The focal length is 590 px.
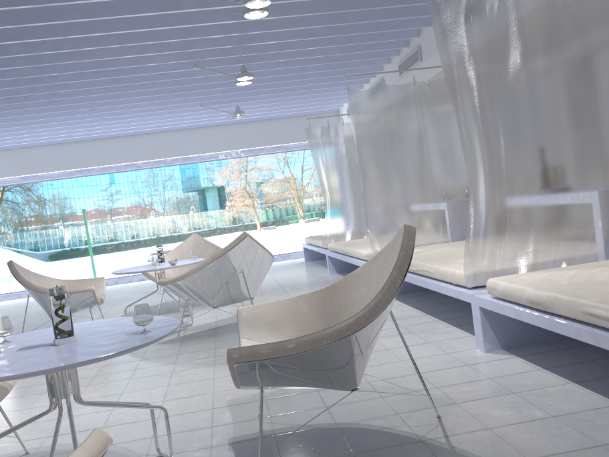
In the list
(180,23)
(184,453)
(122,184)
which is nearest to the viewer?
(184,453)

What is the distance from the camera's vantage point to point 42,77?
598cm

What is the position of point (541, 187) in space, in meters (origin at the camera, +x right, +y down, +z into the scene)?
(1.25, -0.22, 3.16)

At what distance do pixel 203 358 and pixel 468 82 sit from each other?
2.29m

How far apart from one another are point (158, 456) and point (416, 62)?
5118 millimetres

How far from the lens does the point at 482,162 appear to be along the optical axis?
10.2 feet

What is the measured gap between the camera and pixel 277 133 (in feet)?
33.5

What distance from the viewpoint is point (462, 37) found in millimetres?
3086

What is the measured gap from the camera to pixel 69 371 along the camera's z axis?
6.45ft

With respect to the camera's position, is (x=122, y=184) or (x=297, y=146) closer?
(x=297, y=146)

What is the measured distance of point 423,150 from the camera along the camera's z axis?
5.37 metres

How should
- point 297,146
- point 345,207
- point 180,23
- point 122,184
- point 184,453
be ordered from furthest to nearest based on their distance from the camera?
point 122,184
point 297,146
point 345,207
point 180,23
point 184,453

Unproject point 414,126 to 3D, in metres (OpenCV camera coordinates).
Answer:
(0.98, -0.92, 5.36)

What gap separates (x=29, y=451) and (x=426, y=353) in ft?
6.52

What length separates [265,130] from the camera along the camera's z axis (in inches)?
401

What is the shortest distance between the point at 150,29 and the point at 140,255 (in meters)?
7.47

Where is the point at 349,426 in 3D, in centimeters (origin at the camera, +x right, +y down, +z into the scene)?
(18, 77, 231)

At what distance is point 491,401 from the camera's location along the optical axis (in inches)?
93.9

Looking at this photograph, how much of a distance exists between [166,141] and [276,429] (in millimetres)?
8202

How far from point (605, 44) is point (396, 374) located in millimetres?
2083

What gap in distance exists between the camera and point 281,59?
20.7 feet

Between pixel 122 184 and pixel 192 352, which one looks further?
pixel 122 184
